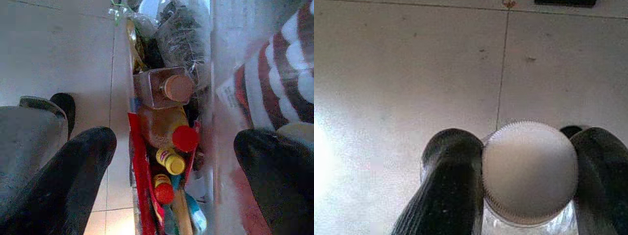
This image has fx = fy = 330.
the depth at the pale tiled floor at pixel x=363, y=58? Tell me briefly.
Answer:
Its depth is about 29.0 inches.
What depth would a depth sensor at the camera report for pixel x=468, y=74? Tell me briefly.
Answer:
Close to 26.8 inches.
Pixel x=459, y=15 is how far from the camera? Tell me briefly.
Answer:
The camera is 26.8 inches from pixel x=459, y=15.
